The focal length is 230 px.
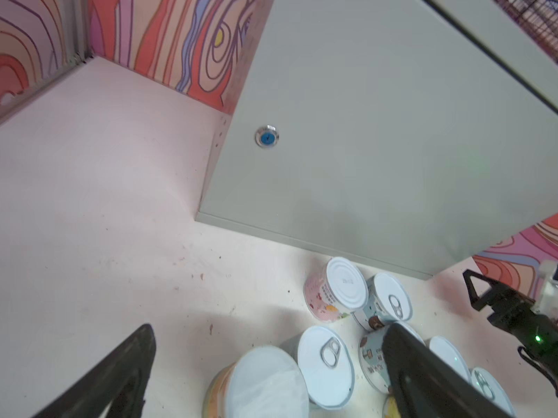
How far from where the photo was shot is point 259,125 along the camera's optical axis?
9.91 inches

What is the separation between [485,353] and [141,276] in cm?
66.7

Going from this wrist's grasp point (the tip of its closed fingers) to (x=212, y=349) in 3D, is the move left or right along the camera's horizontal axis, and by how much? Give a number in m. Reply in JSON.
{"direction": "left", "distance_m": 0.073}

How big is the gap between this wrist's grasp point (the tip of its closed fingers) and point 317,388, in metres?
0.201

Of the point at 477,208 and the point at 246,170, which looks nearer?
the point at 246,170

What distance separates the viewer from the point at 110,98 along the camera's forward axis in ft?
1.394

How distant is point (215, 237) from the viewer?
360 millimetres

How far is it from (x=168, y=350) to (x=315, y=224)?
0.834 ft

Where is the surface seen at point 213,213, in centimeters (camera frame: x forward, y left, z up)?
(35.1, 10.0, -0.6)

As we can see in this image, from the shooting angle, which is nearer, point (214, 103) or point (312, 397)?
point (312, 397)

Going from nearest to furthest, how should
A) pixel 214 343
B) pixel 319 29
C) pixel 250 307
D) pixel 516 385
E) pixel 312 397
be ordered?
pixel 319 29 → pixel 312 397 → pixel 214 343 → pixel 250 307 → pixel 516 385

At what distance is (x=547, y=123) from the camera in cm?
27.2

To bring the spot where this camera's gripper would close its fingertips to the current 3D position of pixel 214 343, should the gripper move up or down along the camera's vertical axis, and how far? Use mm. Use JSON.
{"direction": "down", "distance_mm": 100}

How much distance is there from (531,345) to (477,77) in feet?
1.402

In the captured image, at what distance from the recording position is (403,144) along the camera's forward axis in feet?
0.922

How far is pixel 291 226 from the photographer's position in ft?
1.267

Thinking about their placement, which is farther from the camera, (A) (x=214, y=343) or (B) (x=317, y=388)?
(A) (x=214, y=343)

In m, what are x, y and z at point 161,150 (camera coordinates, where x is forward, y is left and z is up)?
(0.409, 0.212, 0.099)

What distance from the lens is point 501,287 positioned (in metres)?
0.429

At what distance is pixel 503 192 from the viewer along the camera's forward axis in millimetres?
353

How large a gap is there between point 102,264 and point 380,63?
35.6cm

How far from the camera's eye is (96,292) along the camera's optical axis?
250 millimetres

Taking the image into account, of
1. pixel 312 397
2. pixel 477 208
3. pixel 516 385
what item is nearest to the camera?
pixel 312 397

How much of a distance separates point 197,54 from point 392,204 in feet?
1.666

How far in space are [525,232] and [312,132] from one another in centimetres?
82.9

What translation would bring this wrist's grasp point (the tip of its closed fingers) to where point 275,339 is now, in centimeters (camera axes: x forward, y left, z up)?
(22.0, 0.0, -11.3)

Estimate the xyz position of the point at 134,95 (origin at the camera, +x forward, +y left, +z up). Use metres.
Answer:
(0.459, 0.294, 0.216)
